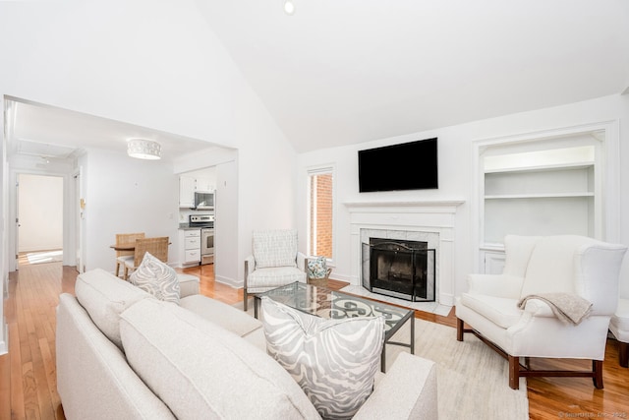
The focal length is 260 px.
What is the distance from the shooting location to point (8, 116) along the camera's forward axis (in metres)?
2.89

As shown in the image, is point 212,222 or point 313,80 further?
point 212,222

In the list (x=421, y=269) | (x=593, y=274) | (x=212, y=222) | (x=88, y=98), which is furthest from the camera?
(x=212, y=222)

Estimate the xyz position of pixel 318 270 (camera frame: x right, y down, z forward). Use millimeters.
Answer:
(63, 873, 3688)

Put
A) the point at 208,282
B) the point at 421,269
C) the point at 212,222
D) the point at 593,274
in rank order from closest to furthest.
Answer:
1. the point at 593,274
2. the point at 421,269
3. the point at 208,282
4. the point at 212,222

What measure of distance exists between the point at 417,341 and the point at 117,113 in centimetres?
379

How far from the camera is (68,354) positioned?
1.25m

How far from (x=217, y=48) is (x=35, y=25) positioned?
1.85 m

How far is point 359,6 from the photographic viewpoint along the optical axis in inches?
102

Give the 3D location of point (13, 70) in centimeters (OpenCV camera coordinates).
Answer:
(-254, -118, 217)

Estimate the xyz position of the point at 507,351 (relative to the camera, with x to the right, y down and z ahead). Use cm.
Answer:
(135, 99, 180)

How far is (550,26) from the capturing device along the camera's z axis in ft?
7.27

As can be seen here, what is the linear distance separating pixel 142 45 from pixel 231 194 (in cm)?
213

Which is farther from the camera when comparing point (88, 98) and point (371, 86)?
point (371, 86)

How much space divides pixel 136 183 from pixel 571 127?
685cm

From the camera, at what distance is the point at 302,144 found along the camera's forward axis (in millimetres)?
4750

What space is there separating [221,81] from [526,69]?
3.64m

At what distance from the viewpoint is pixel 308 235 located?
4980 millimetres

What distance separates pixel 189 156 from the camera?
17.4 ft

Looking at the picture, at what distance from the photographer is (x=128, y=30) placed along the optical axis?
9.14ft

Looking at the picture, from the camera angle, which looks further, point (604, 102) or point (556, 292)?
point (604, 102)

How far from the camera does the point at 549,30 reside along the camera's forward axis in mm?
2246

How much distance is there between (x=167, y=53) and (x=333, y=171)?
9.28 feet
